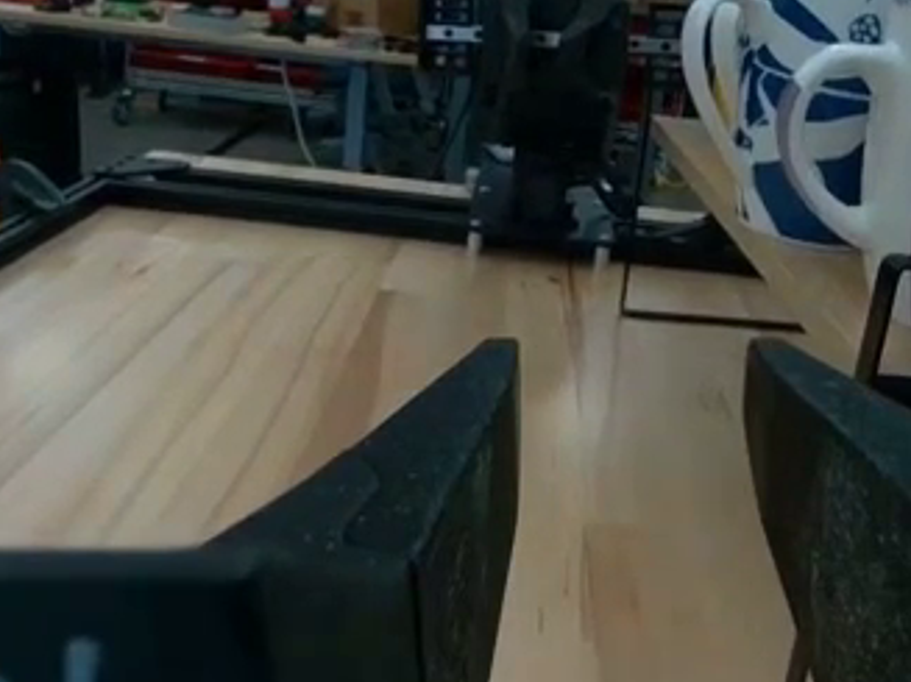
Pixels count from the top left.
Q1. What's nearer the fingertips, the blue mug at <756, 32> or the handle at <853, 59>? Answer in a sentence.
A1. That would be the handle.

